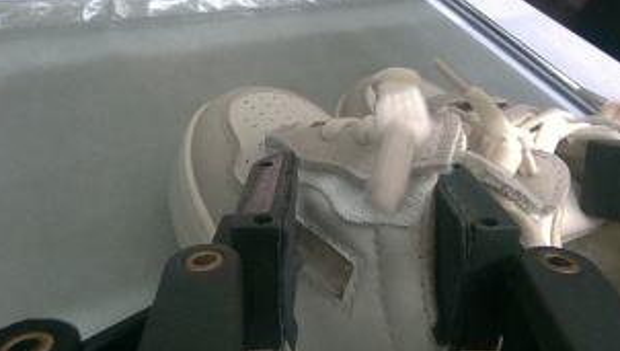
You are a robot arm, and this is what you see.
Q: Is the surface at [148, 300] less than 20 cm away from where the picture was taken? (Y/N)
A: Y.
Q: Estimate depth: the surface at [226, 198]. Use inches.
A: 5.0 in.
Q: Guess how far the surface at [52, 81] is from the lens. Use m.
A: 0.211 m.
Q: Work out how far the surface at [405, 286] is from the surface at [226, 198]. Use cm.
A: 5.9 cm.
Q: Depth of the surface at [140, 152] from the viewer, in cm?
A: 19.3 cm.
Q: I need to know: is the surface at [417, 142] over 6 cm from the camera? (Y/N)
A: Y.
